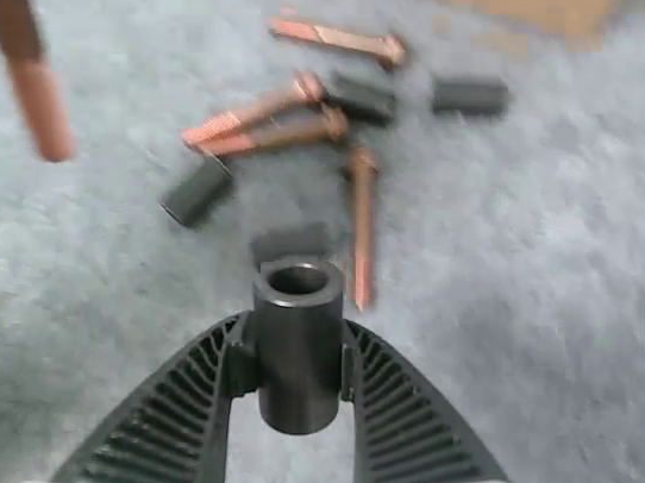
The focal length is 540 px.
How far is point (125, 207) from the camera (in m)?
0.269
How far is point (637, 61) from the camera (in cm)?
28.1
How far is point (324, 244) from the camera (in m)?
0.243
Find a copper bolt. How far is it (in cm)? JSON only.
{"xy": [306, 91], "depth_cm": 26.7}
